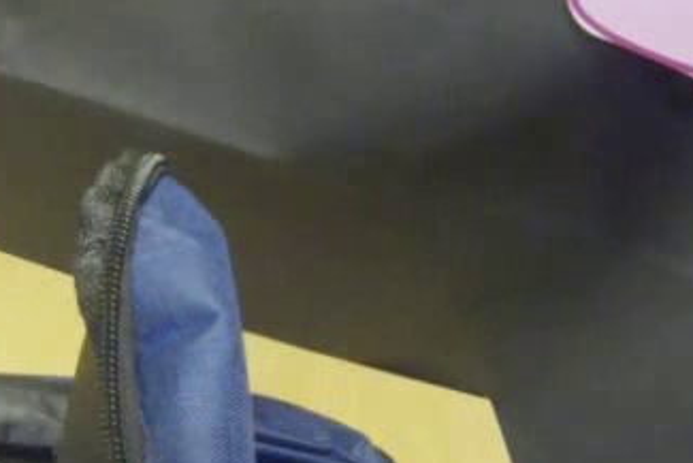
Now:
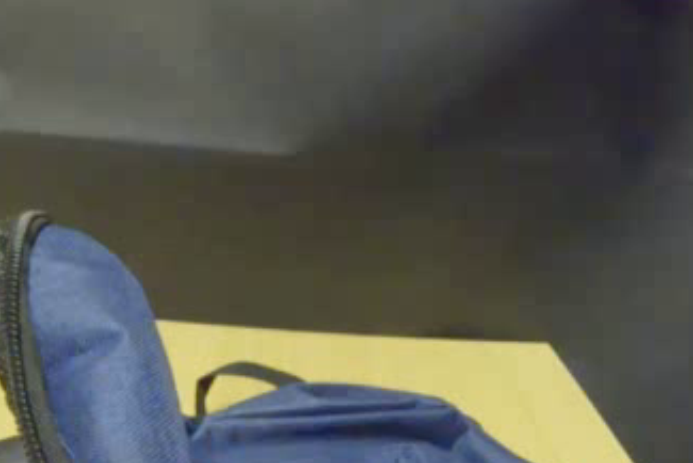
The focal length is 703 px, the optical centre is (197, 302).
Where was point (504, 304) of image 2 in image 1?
[452, 355]
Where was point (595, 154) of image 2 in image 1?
[581, 225]
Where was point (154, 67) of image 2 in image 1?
[164, 45]
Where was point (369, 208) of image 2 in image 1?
[339, 227]
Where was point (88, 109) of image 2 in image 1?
[90, 74]
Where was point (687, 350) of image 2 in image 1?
[620, 438]
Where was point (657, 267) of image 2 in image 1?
[612, 350]
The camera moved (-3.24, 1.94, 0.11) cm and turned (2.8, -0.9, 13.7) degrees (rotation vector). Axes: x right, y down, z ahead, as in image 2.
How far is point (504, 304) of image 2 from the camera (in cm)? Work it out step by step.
Match in image 1: (452, 355)
Lens distortion: too large to triangulate
Depth ≈ 57.1 cm
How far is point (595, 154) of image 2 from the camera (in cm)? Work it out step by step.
Match in image 1: (581, 225)
Lens distortion: too large to triangulate
Depth ≈ 47.5 cm
